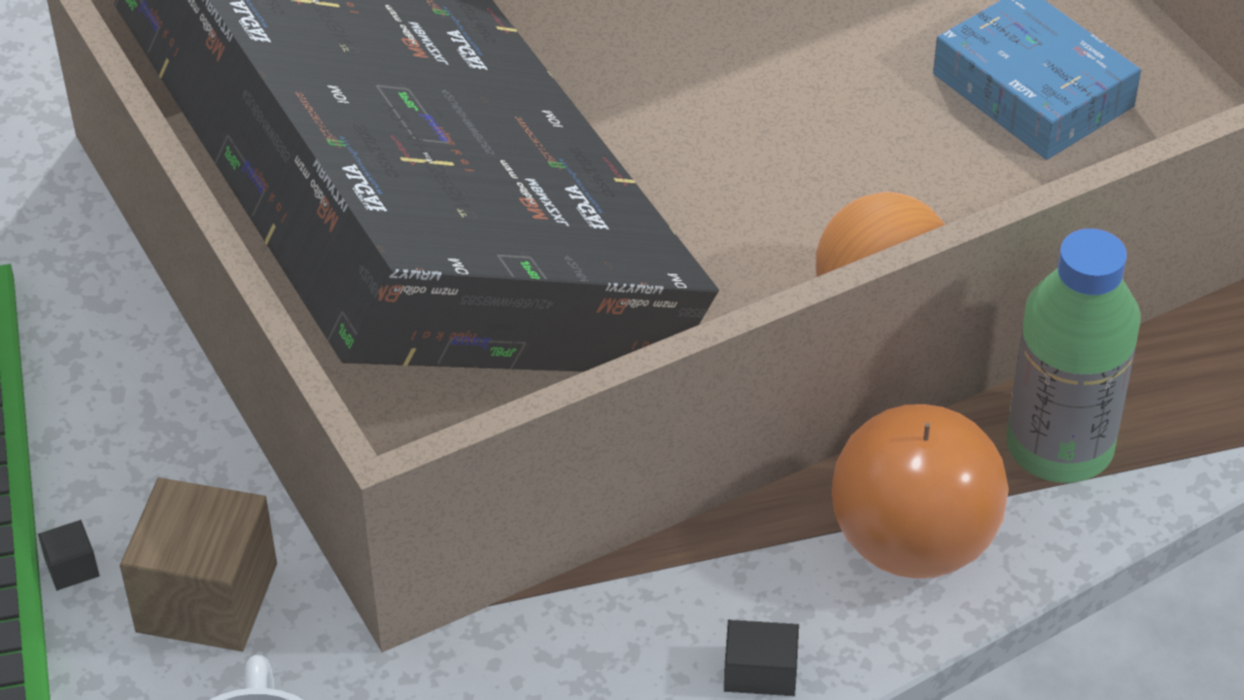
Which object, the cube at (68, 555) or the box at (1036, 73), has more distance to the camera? The box
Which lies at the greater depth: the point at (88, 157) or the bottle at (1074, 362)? The point at (88, 157)
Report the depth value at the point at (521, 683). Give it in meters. ~1.25 metres
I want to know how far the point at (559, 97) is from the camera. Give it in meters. ~1.43 metres
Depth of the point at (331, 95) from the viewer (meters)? ~1.32 metres
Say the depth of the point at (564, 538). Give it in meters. ~1.27 metres
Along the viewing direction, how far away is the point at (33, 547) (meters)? ~1.29 metres
